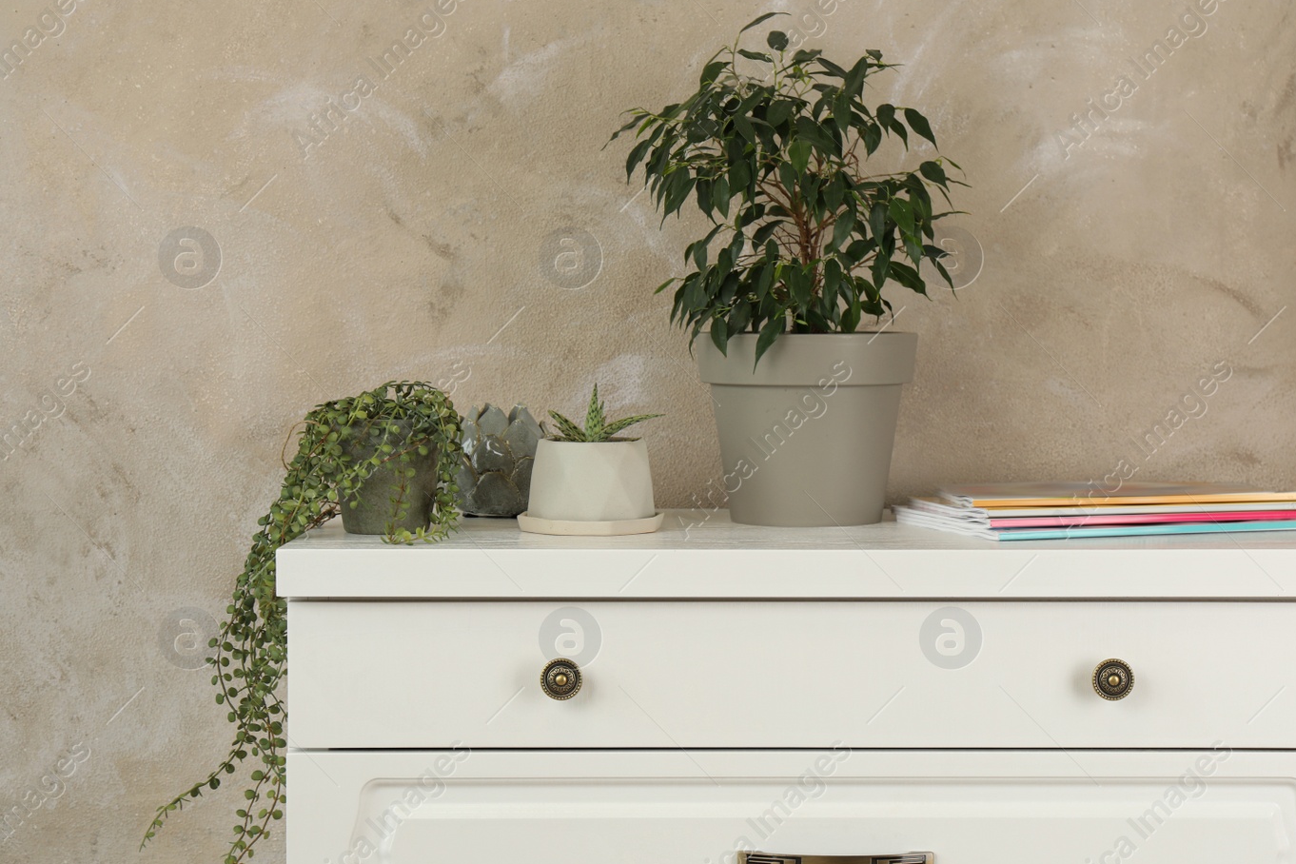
Would the gray concrete pot @ 807,423 make it through a 0.4m-wide passage? (yes/no)
yes
Would the concrete artichoke ornament @ 497,461 make it through a 0.03m-wide passage? (yes/no)
no
How far away does the trailing string of pearls plant @ 258,614 sit from the point where this was shot? No need to be exact.
1.3m
How long is the concrete artichoke ornament @ 497,461 from one end to the other? No need to be exact.
0.1m
